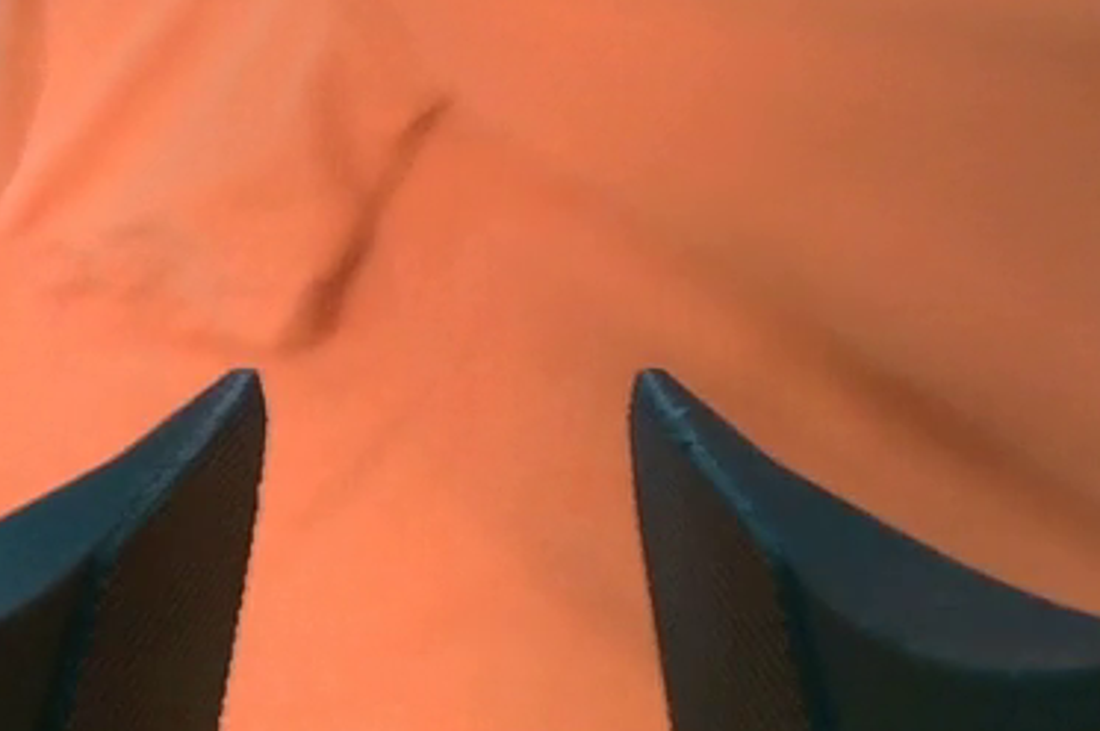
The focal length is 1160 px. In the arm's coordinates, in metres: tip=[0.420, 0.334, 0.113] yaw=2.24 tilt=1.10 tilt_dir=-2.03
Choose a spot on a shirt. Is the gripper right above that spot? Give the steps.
Shirt: at (691, 116)
Going straight down, the gripper lands at: (772, 371)
Gap right in the picture ≈ -0.015 m
Gap up in the picture ≈ 0.050 m
Picture right, in the arm's axes = (cos(yaw), sin(yaw)) = (cos(2.24), sin(2.24)) = (-0.620, 0.784)
Picture up, in the arm's axes = (-sin(yaw), cos(yaw)) = (-0.784, -0.620)
Move = gap right × picture right + gap up × picture up = -0.015 × (-0.620, 0.784) + 0.050 × (-0.784, -0.620) = (-0.030, -0.043) m
New position = tip + move = (0.420, 0.334) + (-0.030, -0.043) = (0.390, 0.291) m
Distance to move = √((-0.030)² + (-0.043)²) = 0.052 m
Lined up (within 0.02 m)? 0.052 ≥ 0.02, so no
